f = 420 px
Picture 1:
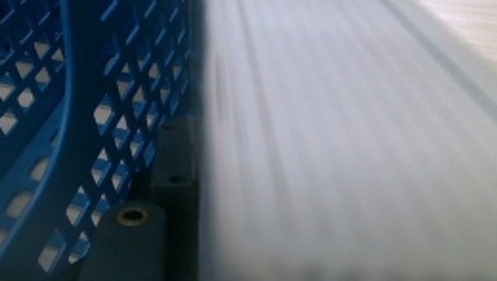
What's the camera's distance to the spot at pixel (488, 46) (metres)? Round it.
~0.32 meters

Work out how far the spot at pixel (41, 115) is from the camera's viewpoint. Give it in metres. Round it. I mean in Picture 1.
~0.24 meters

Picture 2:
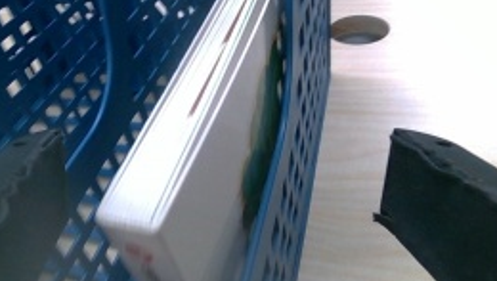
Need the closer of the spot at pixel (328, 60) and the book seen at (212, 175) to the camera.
The book seen at (212, 175)

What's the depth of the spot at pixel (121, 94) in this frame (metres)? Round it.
~0.20 meters

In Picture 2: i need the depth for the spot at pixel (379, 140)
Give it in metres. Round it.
~0.28 meters

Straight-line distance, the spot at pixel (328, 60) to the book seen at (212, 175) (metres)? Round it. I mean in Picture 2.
~0.20 meters

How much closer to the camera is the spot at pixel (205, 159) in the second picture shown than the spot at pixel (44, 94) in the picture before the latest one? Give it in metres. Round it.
0.14 meters

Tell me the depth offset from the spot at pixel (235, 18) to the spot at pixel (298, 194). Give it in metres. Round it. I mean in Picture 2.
~0.07 meters

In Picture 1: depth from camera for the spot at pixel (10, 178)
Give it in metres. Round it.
~0.22 meters

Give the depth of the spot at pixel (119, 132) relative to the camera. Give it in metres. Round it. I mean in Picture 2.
~0.20 meters

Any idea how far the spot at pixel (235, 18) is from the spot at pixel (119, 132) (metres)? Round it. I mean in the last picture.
~0.09 meters

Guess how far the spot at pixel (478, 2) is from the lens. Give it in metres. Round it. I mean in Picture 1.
~0.36 meters

